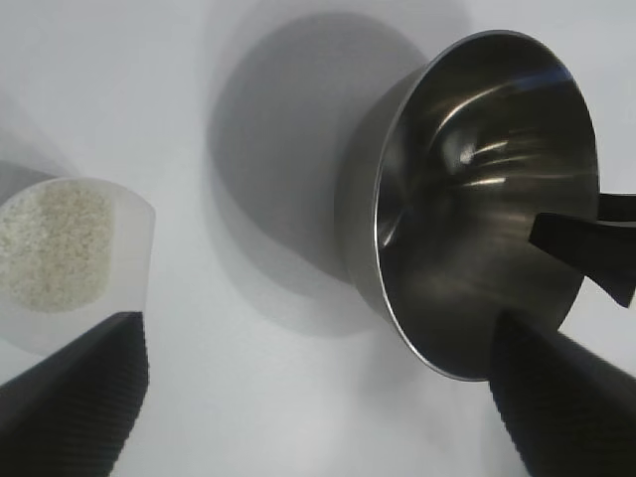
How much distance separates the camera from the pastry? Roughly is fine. I can't answer that: there isn't a pastry in the photo.
